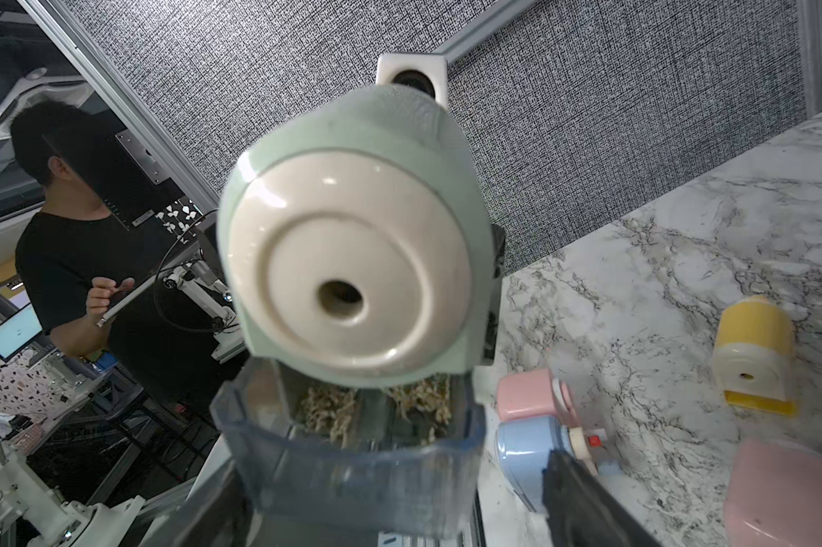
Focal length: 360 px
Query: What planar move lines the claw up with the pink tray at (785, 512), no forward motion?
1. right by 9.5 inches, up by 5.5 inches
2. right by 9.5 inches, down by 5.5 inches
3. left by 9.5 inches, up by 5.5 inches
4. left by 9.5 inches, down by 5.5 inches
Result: 2
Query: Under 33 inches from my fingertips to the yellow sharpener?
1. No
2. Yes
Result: 2
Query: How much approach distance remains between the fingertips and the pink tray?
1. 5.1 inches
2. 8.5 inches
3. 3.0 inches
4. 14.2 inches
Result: 3
